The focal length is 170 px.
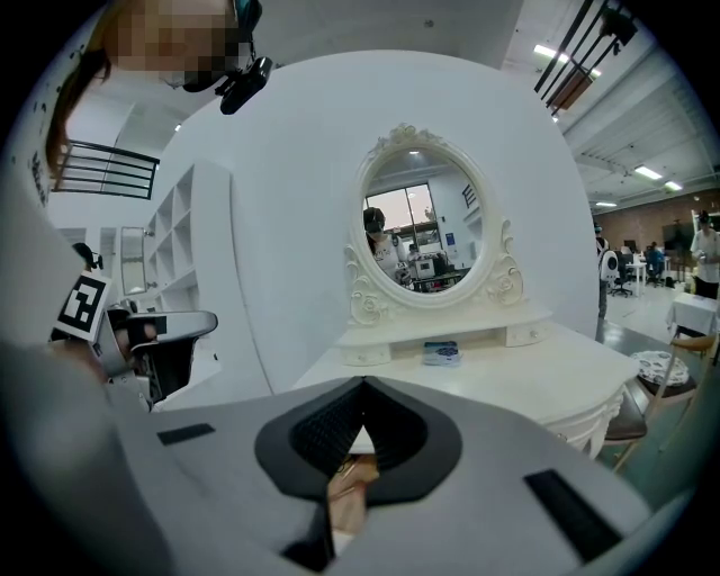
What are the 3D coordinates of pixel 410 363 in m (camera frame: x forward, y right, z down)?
(0.505, 0.148, 0.227)

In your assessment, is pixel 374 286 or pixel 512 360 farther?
pixel 374 286

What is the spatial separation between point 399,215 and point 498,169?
1.456 feet

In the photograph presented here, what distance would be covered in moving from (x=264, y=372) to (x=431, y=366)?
3.136 feet

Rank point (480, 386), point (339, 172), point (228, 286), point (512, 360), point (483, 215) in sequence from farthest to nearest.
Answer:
point (228, 286) > point (339, 172) > point (483, 215) > point (512, 360) > point (480, 386)

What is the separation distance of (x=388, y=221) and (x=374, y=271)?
20.7 centimetres

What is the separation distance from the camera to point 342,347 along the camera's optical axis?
557 mm

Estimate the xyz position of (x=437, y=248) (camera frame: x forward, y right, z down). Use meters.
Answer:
(0.591, 0.273, -0.164)

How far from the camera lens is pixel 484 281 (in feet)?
1.72

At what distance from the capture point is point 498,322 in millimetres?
442

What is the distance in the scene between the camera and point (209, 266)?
2.201ft

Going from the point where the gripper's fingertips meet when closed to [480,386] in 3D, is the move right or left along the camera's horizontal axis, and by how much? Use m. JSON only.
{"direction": "right", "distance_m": 0.285}

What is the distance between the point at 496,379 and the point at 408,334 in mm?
279

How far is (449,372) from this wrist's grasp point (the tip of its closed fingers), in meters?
0.42

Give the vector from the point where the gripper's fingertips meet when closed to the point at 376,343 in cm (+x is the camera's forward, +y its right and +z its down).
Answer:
(41.7, 4.8, 11.0)

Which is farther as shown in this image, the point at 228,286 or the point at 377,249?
the point at 228,286

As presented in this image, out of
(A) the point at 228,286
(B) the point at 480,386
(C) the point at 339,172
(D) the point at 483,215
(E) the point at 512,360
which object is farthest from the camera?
(A) the point at 228,286

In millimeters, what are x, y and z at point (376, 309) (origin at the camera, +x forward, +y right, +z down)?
(621, 48, 66)

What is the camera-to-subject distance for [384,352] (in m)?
0.53

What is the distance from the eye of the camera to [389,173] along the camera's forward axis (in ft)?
1.91

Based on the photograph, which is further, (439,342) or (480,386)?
(439,342)

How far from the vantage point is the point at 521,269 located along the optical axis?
0.48 m

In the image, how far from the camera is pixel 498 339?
0.48 meters

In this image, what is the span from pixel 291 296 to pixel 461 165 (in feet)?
2.94

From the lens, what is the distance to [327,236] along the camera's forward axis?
0.68 m

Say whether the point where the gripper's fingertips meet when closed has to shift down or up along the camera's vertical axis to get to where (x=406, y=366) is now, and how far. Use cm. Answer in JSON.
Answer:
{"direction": "down", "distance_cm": 17.7}

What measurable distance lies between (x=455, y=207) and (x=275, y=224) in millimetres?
792
